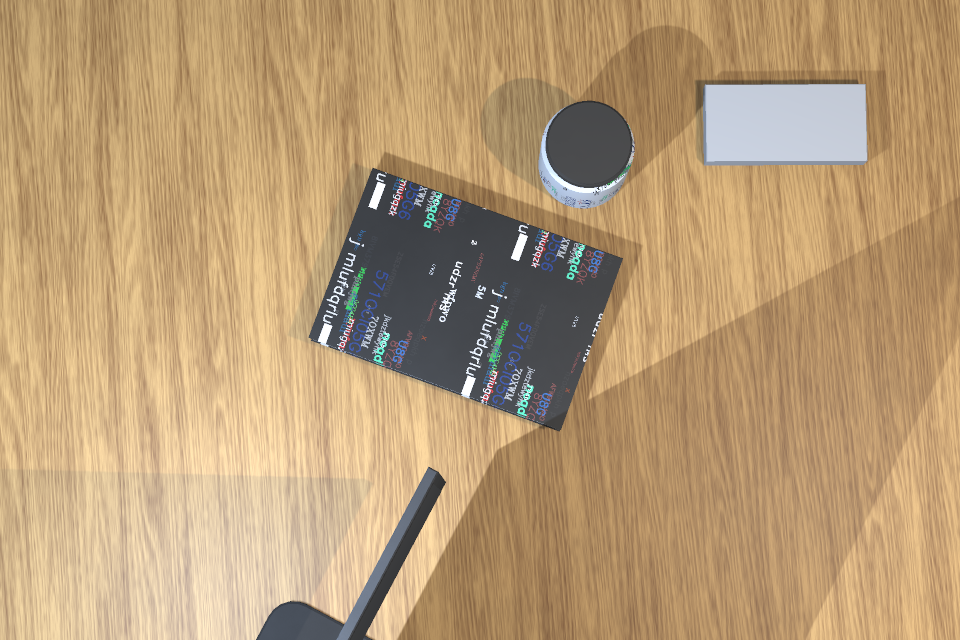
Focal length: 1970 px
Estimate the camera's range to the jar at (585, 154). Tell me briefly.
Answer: Somewhere near 5.7 feet.
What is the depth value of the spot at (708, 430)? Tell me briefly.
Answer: Around 6.0 feet.
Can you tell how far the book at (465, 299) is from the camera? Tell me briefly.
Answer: The book at (465, 299) sits about 6.0 feet away.
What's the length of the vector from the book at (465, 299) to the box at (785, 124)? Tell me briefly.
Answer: Looks like 1.1 feet.
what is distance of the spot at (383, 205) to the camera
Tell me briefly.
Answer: That's 6.0 feet.
